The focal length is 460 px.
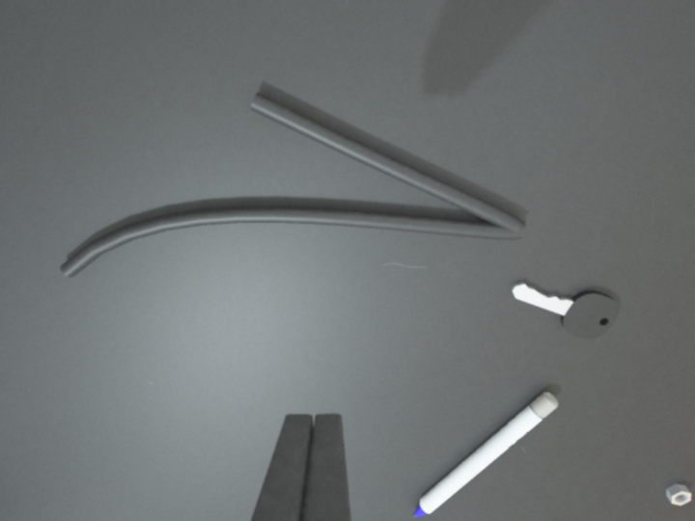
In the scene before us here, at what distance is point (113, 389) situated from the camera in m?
0.23

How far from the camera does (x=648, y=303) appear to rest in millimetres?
202

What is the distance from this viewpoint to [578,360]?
0.22 meters

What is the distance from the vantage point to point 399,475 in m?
0.25

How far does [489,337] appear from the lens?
0.21 meters

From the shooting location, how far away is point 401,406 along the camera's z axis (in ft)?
0.76

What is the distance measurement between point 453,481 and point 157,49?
0.788ft

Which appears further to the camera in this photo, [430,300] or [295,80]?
[430,300]

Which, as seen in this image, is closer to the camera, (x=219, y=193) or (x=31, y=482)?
(x=219, y=193)

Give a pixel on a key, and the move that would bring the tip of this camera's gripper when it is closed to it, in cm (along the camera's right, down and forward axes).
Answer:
[575, 310], offset (10.7, -1.9, 9.0)

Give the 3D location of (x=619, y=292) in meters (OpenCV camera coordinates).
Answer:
(0.118, 0.014, 0.200)

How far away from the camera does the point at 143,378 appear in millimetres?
227

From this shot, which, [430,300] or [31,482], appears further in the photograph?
[31,482]

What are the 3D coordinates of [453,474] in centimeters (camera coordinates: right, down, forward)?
(5.6, 11.3, 24.4)

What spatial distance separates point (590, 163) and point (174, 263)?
6.84 inches

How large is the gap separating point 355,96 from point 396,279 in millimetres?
77

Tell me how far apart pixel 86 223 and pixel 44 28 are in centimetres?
7.3

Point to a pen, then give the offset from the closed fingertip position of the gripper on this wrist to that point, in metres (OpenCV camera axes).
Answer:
(487, 452), offset (0.079, 0.056, 0.121)

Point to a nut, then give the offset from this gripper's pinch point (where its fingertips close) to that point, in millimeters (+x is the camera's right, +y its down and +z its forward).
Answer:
(678, 494), offset (184, 84, 134)

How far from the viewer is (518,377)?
0.22m
